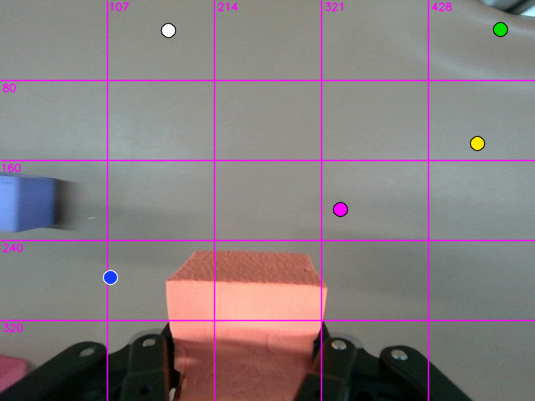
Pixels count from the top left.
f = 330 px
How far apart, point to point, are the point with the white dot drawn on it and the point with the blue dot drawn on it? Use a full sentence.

The vector from the point with the white dot drawn on it to the point with the blue dot drawn on it has a length of 0.308m.

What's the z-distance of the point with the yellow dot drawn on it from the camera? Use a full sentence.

Measured from the camera, the point with the yellow dot drawn on it is 0.386m away.

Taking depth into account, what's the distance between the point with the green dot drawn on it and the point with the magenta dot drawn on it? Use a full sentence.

Measured point to point, the point with the green dot drawn on it and the point with the magenta dot drawn on it are 0.280m apart.

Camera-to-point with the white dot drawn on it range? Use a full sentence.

The point with the white dot drawn on it is at a depth of 0.378m.

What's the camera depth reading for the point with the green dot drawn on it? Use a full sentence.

The point with the green dot drawn on it appears at a camera distance of 0.375m.

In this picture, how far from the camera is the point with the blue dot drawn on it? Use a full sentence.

The point with the blue dot drawn on it has a depth from the camera of 0.404m.

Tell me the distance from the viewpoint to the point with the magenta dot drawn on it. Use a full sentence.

Relative to the camera, the point with the magenta dot drawn on it sits at a depth of 0.395m.

